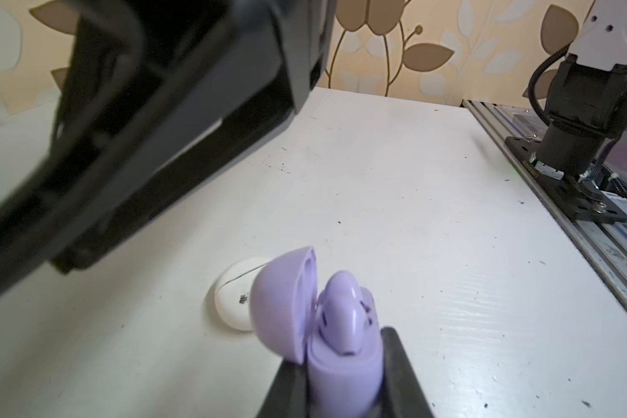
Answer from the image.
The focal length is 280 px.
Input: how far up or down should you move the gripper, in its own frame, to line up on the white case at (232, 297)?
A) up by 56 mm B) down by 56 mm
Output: B) down by 56 mm
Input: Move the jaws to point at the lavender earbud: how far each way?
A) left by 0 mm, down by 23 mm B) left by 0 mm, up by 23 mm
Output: B) left by 0 mm, up by 23 mm
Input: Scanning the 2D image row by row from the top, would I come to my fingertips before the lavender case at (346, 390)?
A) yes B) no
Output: A) yes
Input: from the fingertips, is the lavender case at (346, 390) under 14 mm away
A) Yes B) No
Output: B) No
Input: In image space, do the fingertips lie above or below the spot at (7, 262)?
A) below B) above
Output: A) below
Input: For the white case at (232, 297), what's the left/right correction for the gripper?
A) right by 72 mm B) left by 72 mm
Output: B) left by 72 mm
